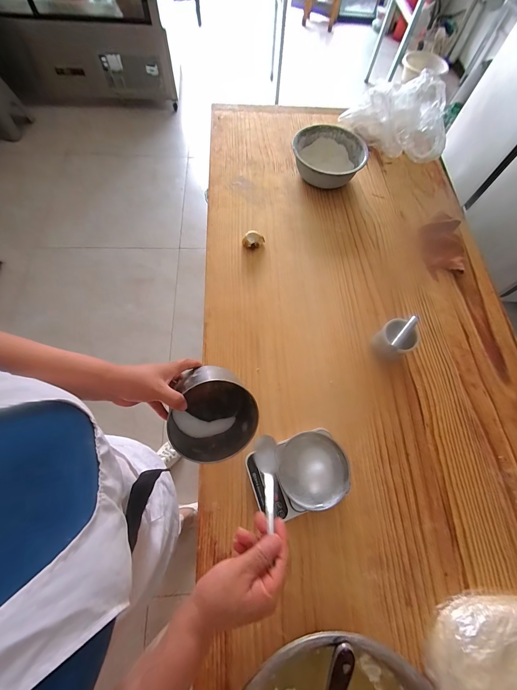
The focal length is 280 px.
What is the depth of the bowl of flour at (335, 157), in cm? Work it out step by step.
Endpoints: (293, 154), (368, 154)
Real size ≈ 23.4 cm
Size in pixels = 368 − 293 = 75 px
Depth = focal length × real size ÷ size in pixels = 280 × 23.4 ÷ 75 = 87.4 cm
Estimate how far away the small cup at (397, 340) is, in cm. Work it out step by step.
Endpoints: (371, 340), (418, 340)
Real size ≈ 10.6 cm
Size in pixels = 418 − 371 = 47 px
Depth = focal length × real size ÷ size in pixels = 280 × 10.6 ÷ 47 = 63.1 cm
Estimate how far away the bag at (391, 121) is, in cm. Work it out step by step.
Endpoints: (337, 119), (444, 119)
Real size ≈ 33.5 cm
Size in pixels = 444 − 337 = 107 px
Depth = focal length × real size ÷ size in pixels = 280 × 33.5 ÷ 107 = 87.7 cm
